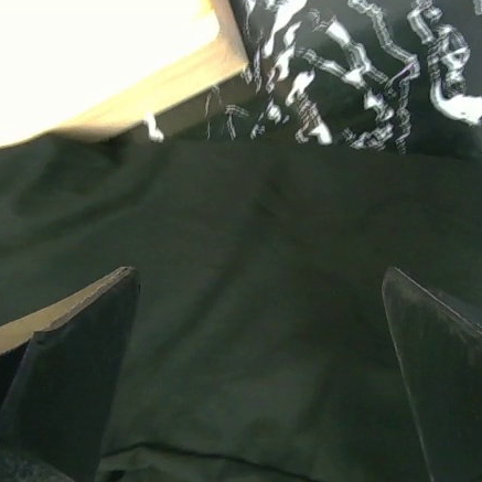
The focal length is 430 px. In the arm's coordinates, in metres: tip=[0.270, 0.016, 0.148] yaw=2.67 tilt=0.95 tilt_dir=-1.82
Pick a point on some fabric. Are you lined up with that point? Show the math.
Fabric: pixel (261, 374)
Where the gripper would land if lowered vertically: (322, 260)
Offset right in the picture: about -0.037 m
Offset up in the picture: about -0.071 m
Picture right, in the arm's axes = (cos(yaw), sin(yaw)) = (cos(2.67), sin(2.67)) = (-0.891, 0.454)
Picture up, in the arm's axes = (-sin(yaw), cos(yaw)) = (-0.454, -0.891)
Move = offset right * picture right + offset up * picture up = -0.037 * (-0.891, 0.454) + (-0.071) * (-0.454, -0.891) = (0.065, 0.046) m
Goal = tip + move = (0.270, 0.016) + (0.065, 0.046) = (0.335, 0.062) m
Length of the move = sqrt(0.065^2 + 0.046^2) = 0.080 m
Lined up (within 0.02 m)? 0.080 >= 0.02, so no
